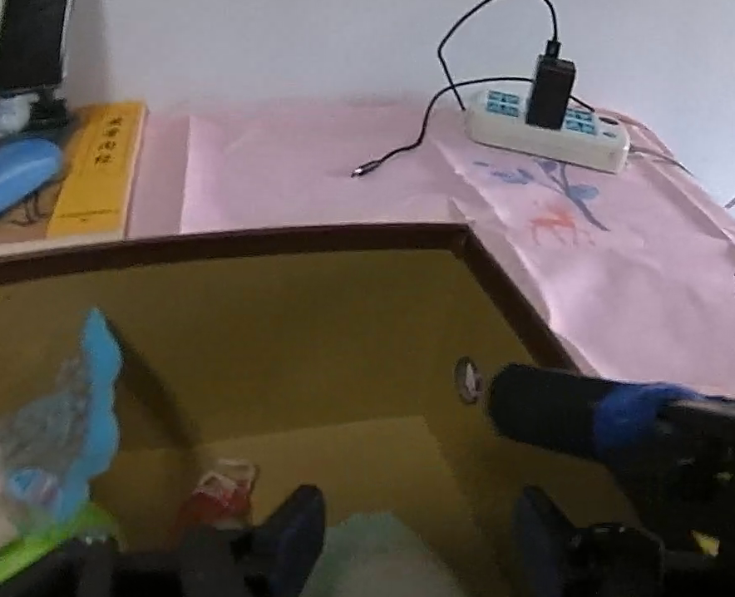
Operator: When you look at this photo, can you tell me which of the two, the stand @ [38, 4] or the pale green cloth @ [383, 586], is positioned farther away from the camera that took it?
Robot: The stand.
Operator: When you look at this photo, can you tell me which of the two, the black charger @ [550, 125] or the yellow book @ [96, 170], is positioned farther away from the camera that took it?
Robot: The black charger.
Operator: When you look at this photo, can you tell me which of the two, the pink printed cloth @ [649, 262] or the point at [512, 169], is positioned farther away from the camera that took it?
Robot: The point at [512, 169].
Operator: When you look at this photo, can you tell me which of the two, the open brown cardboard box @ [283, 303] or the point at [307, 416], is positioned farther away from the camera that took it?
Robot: The point at [307, 416].
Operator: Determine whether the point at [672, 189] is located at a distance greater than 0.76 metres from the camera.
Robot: No.
